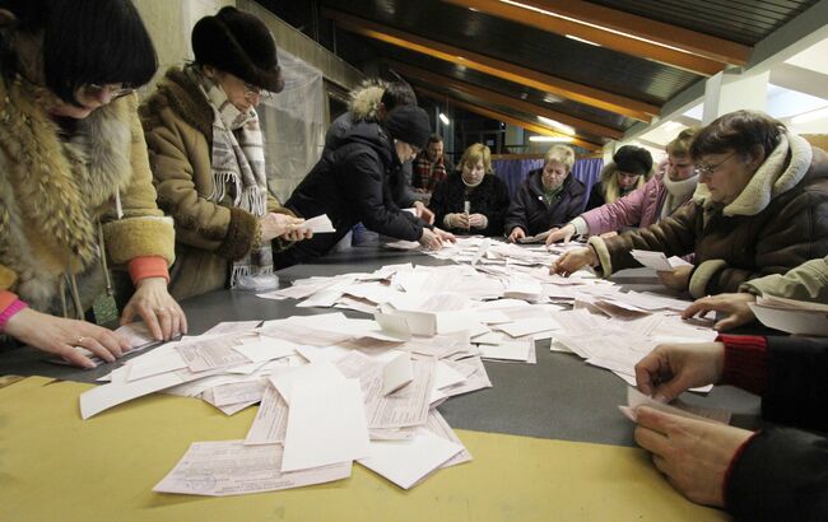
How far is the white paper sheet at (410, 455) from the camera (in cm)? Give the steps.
Edges: (357, 461), (463, 447)
Actual size ≈ 13.2 cm
Apparent size = √((463 - 357)² + (461 - 447)²) = 107 px
Focal length ≈ 420 px
Depth = focal length · actual size / apparent size = 420 · 13.2 / 107 = 51.8 cm
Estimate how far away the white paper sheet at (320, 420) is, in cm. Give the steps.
Edges: (321, 386), (321, 466)
Actual size ≈ 10.9 cm
Apparent size = 466 - 386 = 80 px
Depth = focal length · actual size / apparent size = 420 · 10.9 / 80 = 57.2 cm
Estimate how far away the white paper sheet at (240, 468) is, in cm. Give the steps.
Edges: (166, 474), (351, 473)
Actual size ≈ 21.7 cm
Apparent size = √((351 - 166)² + (474 - 473)²) = 185 px
Depth = focal length · actual size / apparent size = 420 · 21.7 / 185 = 49.3 cm
